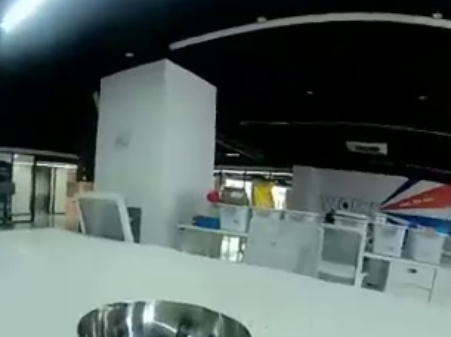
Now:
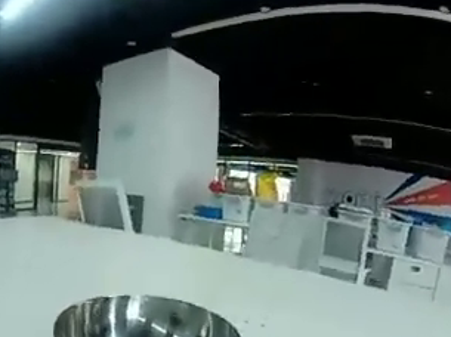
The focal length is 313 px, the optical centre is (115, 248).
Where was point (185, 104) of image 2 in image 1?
[182, 115]
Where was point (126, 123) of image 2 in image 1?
[124, 135]
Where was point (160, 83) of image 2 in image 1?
[158, 94]
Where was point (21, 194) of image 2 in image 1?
[18, 206]
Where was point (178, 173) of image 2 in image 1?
[176, 184]
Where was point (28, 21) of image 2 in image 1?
[29, 31]
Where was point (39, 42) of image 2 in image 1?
[37, 54]
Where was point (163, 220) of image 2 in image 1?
[161, 231]
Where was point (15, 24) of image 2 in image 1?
[16, 34]
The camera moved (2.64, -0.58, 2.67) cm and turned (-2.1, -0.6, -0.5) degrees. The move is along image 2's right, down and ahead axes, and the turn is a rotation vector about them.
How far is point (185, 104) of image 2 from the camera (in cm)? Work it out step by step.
Match in image 1: (182, 115)
Lens distortion: too large to triangulate
Depth ≈ 315.1 cm
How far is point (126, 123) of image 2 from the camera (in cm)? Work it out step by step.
Match in image 1: (124, 135)
Lens distortion: too large to triangulate
Depth ≈ 339.2 cm
